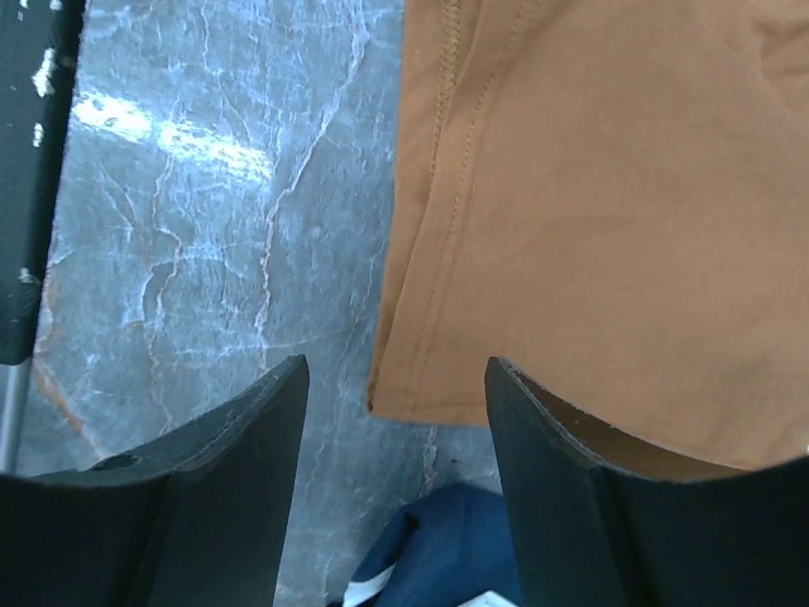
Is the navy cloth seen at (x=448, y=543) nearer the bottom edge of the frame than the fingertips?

yes

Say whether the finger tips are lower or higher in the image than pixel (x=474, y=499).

higher

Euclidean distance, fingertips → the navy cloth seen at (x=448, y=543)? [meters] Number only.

0.086

